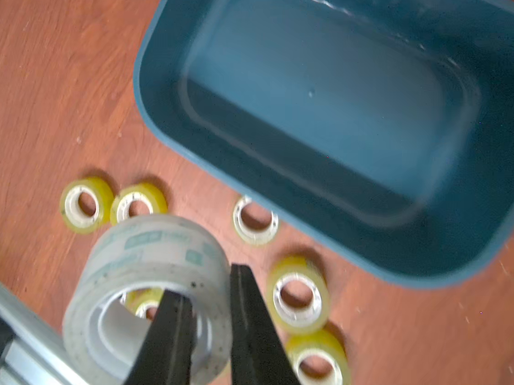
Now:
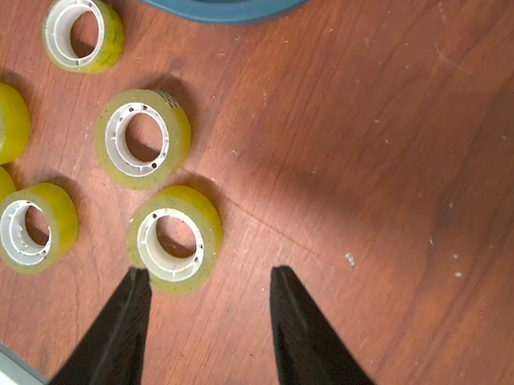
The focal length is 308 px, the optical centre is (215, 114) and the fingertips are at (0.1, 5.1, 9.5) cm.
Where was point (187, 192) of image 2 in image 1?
[325, 335]
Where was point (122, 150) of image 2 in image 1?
[281, 300]
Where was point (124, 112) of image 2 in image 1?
[285, 277]
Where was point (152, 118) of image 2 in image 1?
[304, 282]
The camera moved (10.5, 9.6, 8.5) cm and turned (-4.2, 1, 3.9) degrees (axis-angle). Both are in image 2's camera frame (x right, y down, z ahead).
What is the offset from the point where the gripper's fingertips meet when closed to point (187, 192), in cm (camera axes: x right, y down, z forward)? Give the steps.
Same point in image 1: (325, 335)
Lens distortion: small
Without the rotation = (325, 335) rotated by (4.2, -1, -3.9) degrees = (327, 294)
Shift in x = 327 − 187 = 140 px
Pixels from centre = 327 − 215 = 112 px
Depth = (focal length × move right − pixels from centre × move ahead) ÷ shift = (308 × 10.5 − 112 × 8.5) ÷ 140 = (3234 − 952) ÷ 140 = 2282 ÷ 140 = 16.3 cm
Right of the camera ≈ -1.5 cm
Down from the camera ≈ 3.9 cm
From the fingertips = (right, down, depth) − fingertips = (-1.5, 3.9, 16.3) − (0.1, 5.1, 9.5) = (-1.6, -1.2, 6.8) cm
Between the fingers? no
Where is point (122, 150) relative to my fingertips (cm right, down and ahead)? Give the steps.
Same point in image 1: (281, 300)
Lens distortion: small
Without the rotation = (281, 300) rotated by (4.2, -1, -3.9) degrees = (284, 265)
Shift in x = 284 − 122 = 162 px
Pixels from centre = 284 − 215 = 69 px
Depth = (focal length × move right − pixels from centre × move ahead) ÷ shift = (308 × 10.5 − 69 × 8.5) ÷ 162 = (3234 − 586.5) ÷ 162 = 2647.5 ÷ 162 = 16.3 cm
Right of the camera = (x − centre x) × depth ÷ focal length = (122 − 215) × 16.3 ÷ 308 = -4.9 cm
Down from the camera = (y − centre y) × depth ÷ focal length = (150 − 114) × 16.3 ÷ 308 = 1.9 cm
From the fingertips = (right, down, depth) − fingertips = (-4.9, 1.9, 16.3) − (0.1, 5.1, 9.5) = (-5.0, -3.2, 6.8) cm
Between the fingers? no
